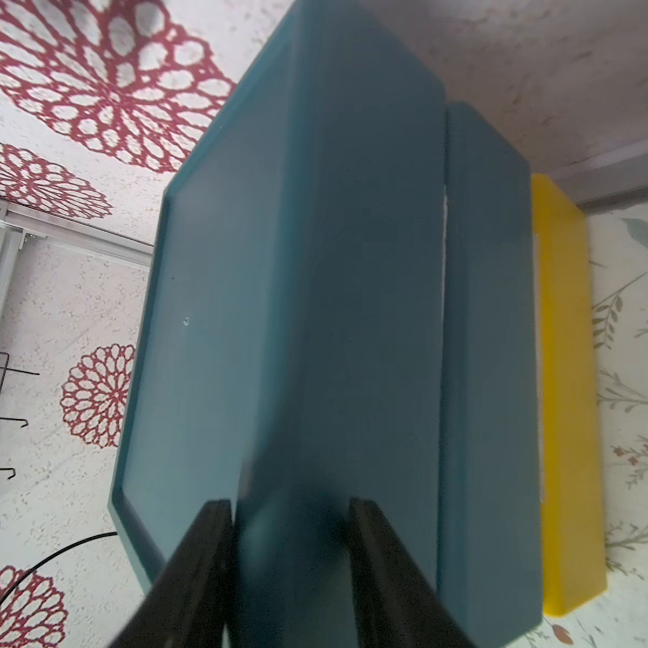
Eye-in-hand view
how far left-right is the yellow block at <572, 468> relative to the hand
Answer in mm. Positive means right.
+138

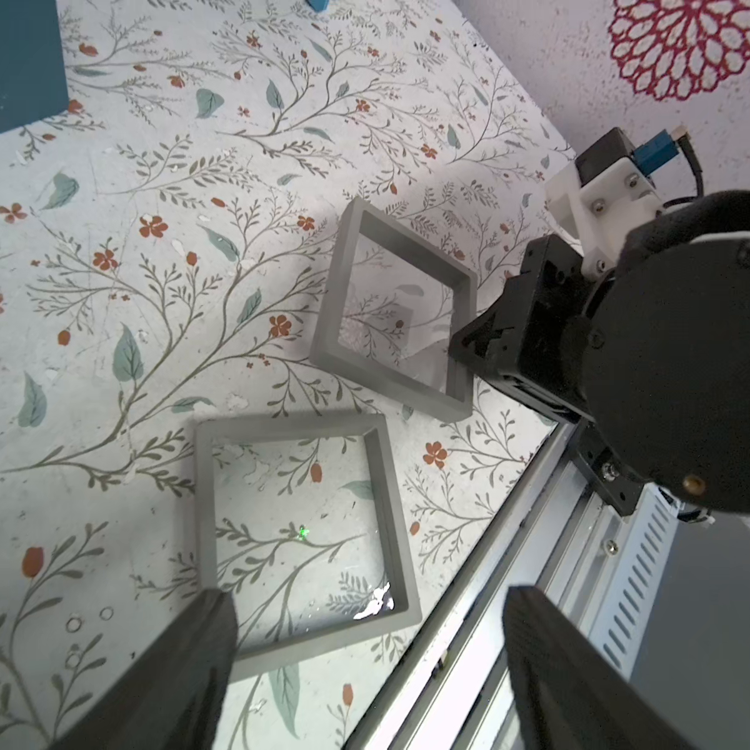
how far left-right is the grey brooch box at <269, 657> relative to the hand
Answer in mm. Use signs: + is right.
-49

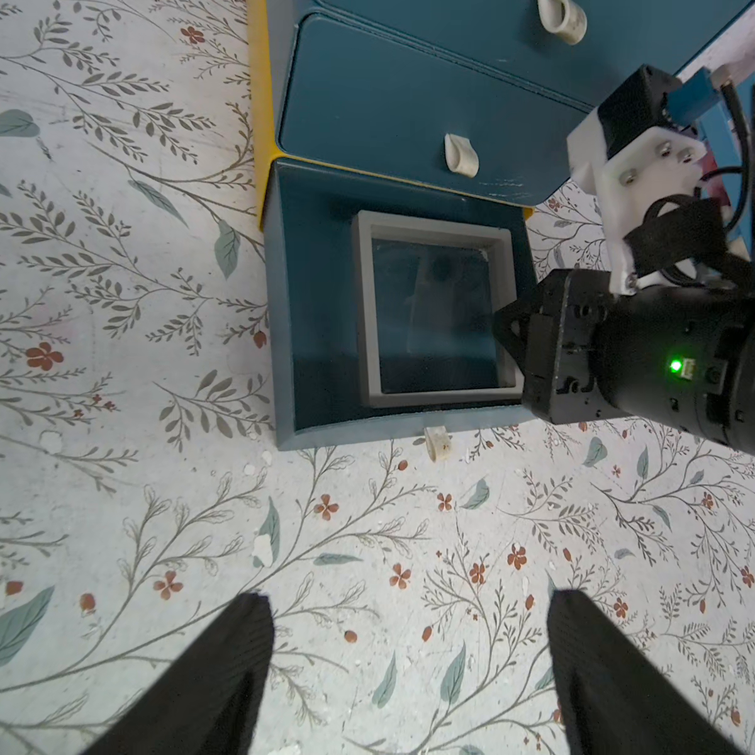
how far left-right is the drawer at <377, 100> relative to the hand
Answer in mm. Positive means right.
-21

